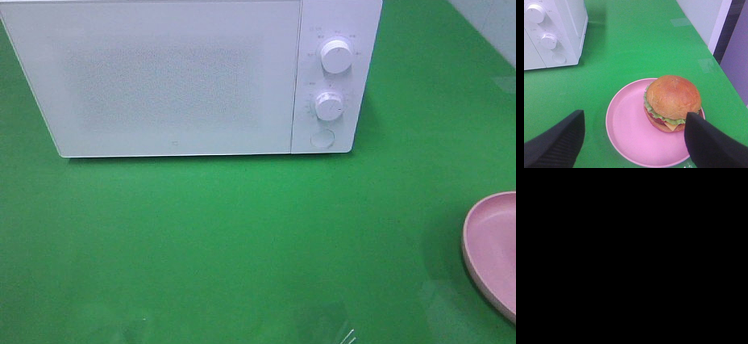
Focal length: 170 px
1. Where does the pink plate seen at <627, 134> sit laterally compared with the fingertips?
Left by 14 millimetres.
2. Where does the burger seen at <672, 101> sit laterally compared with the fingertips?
Right by 69 millimetres.
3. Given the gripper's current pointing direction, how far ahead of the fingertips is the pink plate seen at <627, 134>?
201 millimetres.
